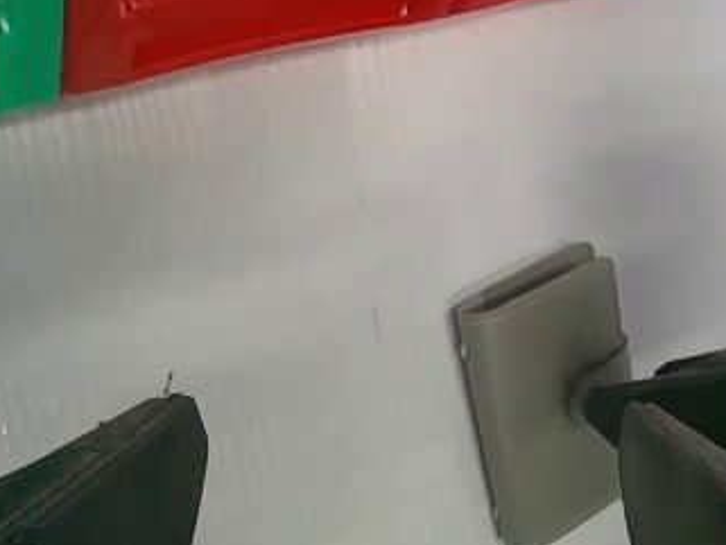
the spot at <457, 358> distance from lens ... 330 millimetres
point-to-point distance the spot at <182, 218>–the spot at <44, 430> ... 71 millimetres
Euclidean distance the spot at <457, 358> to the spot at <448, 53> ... 110 millimetres
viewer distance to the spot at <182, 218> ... 265 millimetres
